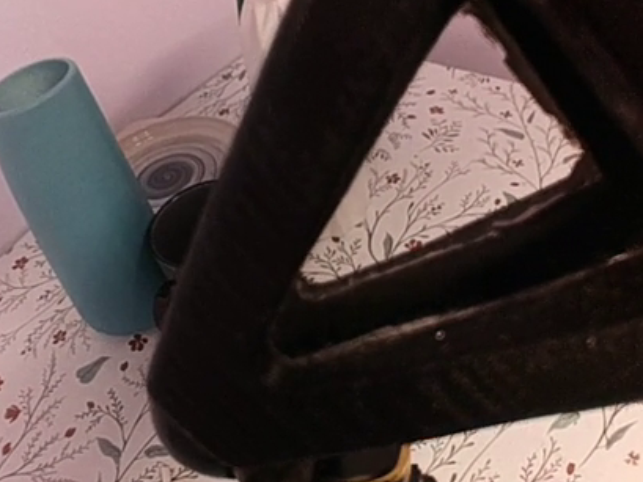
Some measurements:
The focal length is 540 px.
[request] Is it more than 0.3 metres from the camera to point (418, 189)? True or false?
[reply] True
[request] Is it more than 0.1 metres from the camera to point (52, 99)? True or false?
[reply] True
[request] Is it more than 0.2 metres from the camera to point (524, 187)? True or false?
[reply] True
